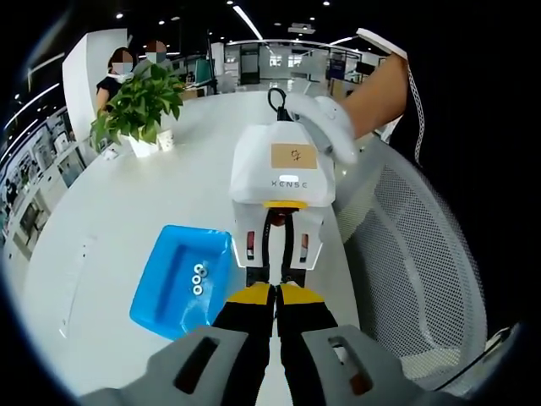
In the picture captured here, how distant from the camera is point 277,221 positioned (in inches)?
7.03

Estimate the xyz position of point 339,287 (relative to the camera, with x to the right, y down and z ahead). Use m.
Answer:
(0.100, 0.128, 0.236)

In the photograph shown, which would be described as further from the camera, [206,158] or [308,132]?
[206,158]

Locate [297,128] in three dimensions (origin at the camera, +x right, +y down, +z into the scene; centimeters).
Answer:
(1.5, -4.4, 10.0)

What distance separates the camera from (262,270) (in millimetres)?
156

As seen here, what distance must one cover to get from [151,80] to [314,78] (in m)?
5.526

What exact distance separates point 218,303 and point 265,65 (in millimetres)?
5945

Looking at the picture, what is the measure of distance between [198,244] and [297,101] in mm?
253

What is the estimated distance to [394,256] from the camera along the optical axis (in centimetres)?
22.1

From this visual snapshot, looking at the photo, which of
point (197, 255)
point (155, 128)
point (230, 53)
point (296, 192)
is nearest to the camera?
point (296, 192)

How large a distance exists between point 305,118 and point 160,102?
586mm

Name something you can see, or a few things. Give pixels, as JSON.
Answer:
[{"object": "mesh chair", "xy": [414, 254]}]

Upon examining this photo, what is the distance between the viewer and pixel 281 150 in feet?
0.313

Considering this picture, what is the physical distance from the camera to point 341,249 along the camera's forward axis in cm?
28.4

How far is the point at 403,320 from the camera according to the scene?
0.151 m

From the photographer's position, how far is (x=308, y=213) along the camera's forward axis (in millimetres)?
156

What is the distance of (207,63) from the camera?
118.2 cm

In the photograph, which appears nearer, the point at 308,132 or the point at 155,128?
the point at 308,132
